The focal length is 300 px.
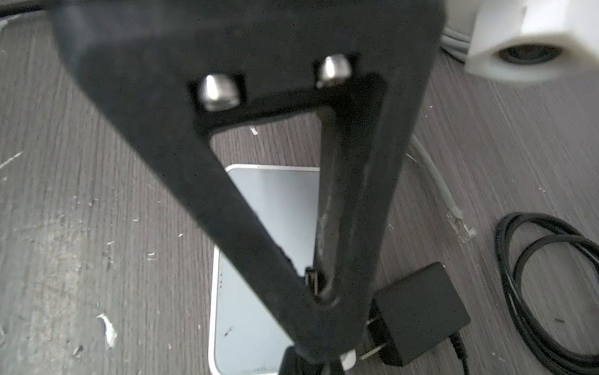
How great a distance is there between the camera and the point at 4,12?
215 millimetres

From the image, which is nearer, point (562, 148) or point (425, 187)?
point (425, 187)

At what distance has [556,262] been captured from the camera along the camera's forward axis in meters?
0.218

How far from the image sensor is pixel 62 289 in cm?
16.0

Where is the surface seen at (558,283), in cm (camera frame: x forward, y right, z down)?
(21.1, 19.3, 6.7)

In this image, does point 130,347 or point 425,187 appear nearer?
point 130,347

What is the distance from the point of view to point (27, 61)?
211mm

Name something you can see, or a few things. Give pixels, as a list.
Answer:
- small dark plug [314, 285]

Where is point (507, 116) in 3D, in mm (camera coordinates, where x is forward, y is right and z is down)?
(271, 195, -62)

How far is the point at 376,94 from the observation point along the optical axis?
6.1 centimetres

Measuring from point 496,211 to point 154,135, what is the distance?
25.2 cm

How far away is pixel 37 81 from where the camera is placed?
0.206m

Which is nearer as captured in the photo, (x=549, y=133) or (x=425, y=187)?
(x=425, y=187)

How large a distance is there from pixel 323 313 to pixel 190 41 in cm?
6.0

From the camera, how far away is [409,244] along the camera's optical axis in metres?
0.202

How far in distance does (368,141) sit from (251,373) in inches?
4.79

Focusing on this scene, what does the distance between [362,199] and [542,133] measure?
0.303 metres

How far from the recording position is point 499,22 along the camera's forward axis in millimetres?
84
